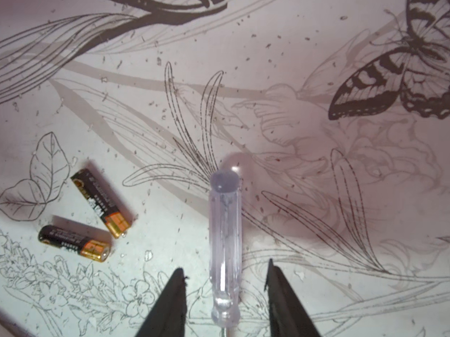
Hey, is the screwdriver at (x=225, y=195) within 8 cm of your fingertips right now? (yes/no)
Yes

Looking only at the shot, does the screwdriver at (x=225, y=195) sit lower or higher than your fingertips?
Higher

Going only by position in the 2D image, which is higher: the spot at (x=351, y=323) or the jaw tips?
The jaw tips

